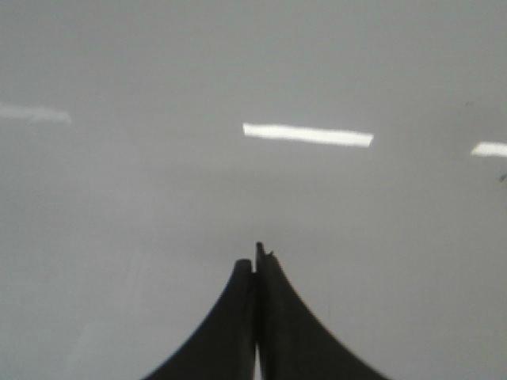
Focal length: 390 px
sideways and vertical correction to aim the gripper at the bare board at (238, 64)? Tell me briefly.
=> Roughly 0.018 metres left and 0.041 metres up.
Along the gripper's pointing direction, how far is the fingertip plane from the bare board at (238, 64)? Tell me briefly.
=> 0.329 metres more.
